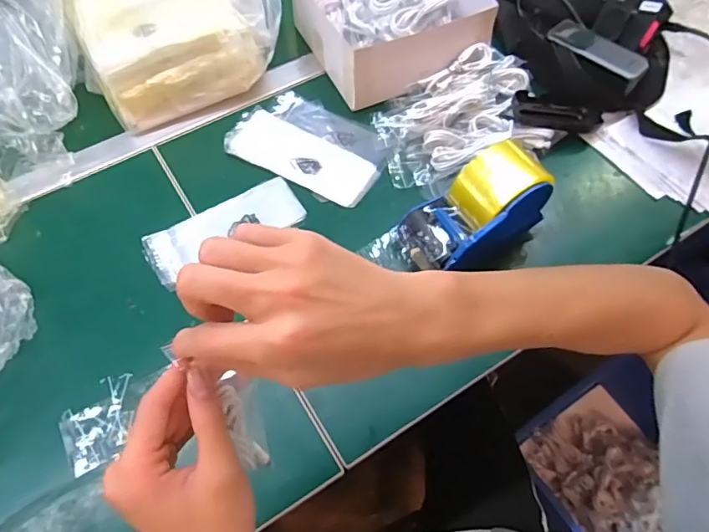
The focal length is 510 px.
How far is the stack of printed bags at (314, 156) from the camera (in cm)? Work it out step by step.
Edges: (244, 114), (378, 177)
True span: about 18.2 cm
Span in pixels = sqrt((378 - 244)^2 + (177 - 114)^2) = 148 px
Depth = focal length * true span / span in pixels = 510 * 18.2 / 148 = 62.7 cm
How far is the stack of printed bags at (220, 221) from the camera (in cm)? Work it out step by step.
Edges: (151, 267), (293, 191)
True span: about 18.0 cm
Span in pixels = sqrt((293 - 151)^2 + (267 - 191)^2) = 161 px
Depth = focal length * true span / span in pixels = 510 * 18.0 / 161 = 57.0 cm
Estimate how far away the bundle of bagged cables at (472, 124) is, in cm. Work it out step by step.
Edges: (383, 142), (529, 79)
True span: about 19.4 cm
Span in pixels = sqrt((529 - 383)^2 + (142 - 79)^2) = 159 px
Depth = focal length * true span / span in pixels = 510 * 19.4 / 159 = 62.2 cm
